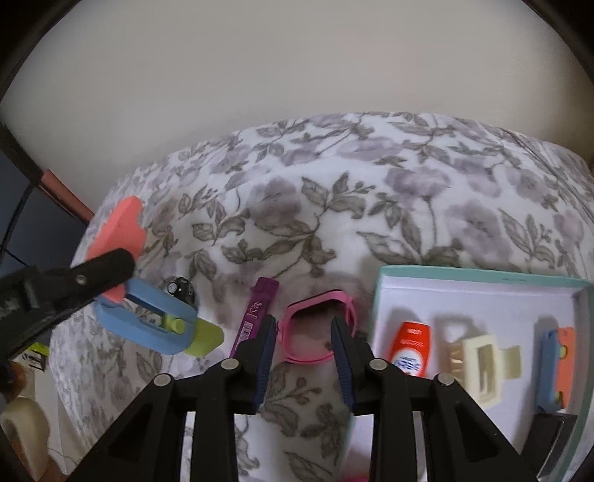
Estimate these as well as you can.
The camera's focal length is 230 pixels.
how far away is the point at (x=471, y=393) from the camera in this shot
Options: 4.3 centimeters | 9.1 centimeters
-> 9.1 centimeters
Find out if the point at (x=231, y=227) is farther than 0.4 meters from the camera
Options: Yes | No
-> No
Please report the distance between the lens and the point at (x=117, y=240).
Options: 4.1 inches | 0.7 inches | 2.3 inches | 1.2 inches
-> 4.1 inches
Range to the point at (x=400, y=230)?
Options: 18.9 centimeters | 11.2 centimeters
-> 18.9 centimeters
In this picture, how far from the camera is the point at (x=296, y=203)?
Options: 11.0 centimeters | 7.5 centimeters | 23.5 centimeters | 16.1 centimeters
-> 23.5 centimeters
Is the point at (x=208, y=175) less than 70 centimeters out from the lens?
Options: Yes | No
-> Yes
